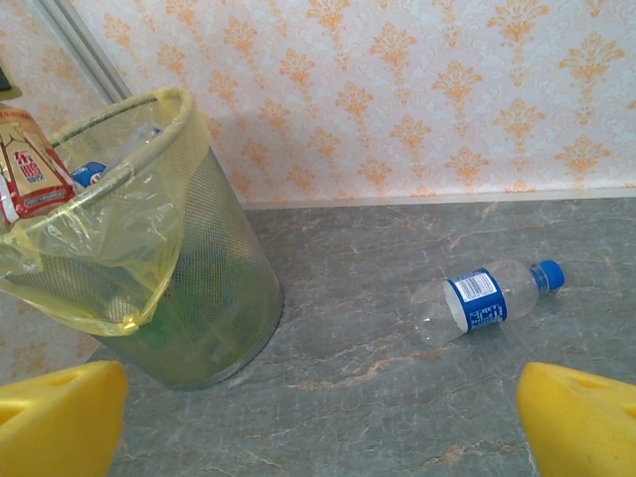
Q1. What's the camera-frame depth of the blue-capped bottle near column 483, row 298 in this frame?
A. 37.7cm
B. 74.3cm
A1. A.

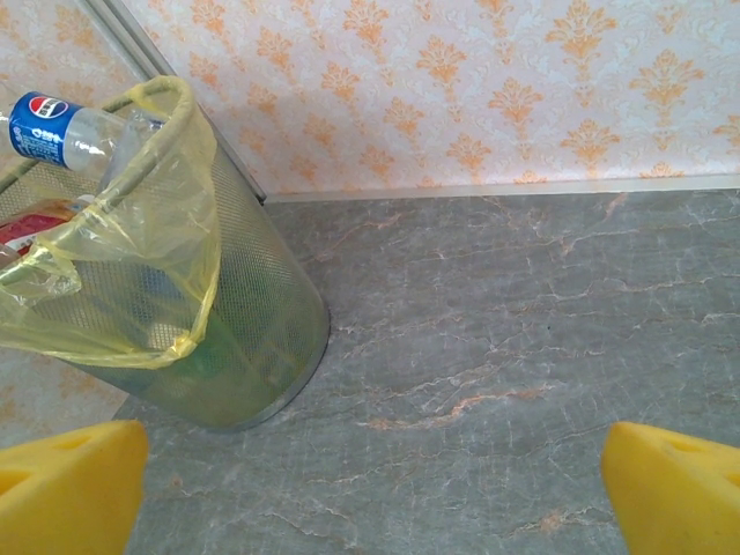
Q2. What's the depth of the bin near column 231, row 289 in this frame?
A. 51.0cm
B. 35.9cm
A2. B.

